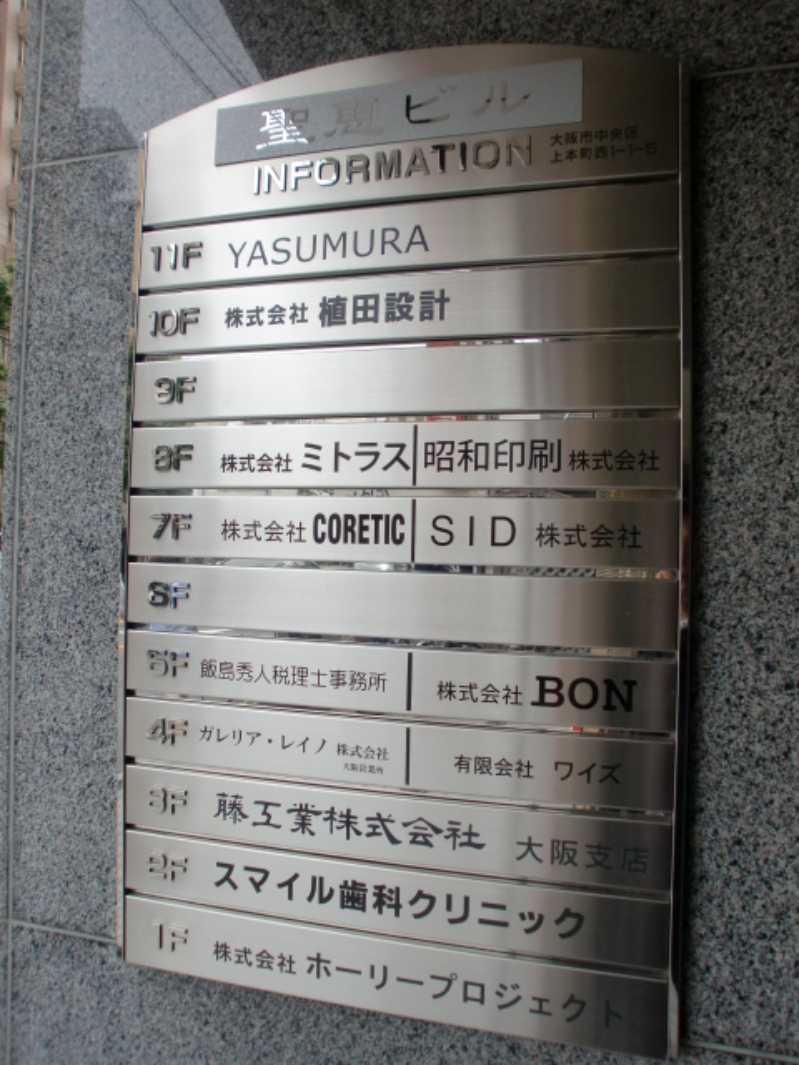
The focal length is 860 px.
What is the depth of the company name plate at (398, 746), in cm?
61.3
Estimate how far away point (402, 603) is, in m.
0.607
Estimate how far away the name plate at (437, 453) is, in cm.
61.5
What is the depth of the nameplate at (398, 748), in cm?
61.3
